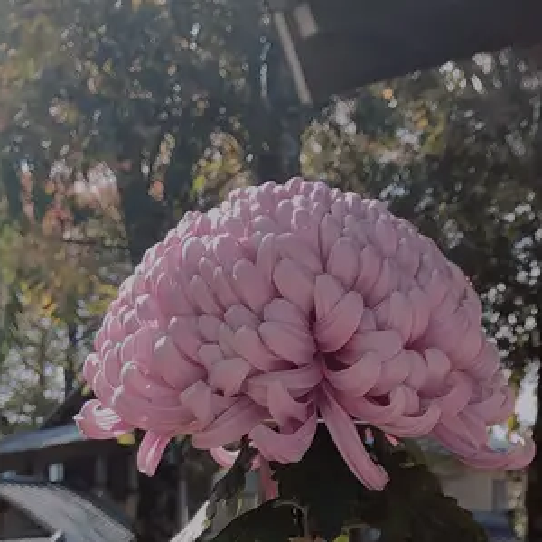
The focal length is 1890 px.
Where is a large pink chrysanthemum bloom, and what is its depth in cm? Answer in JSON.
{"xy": [299, 335], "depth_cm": 82.0}
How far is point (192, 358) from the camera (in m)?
0.820
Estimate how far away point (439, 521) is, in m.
0.848
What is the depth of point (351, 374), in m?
0.821
